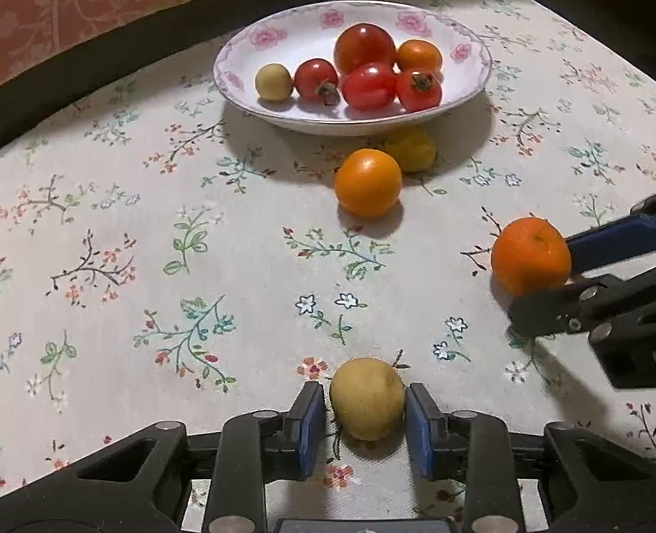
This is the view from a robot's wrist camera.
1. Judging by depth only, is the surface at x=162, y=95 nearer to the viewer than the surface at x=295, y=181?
no
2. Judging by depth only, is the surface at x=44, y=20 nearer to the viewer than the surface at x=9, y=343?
no
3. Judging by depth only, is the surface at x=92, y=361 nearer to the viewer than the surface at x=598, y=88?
yes
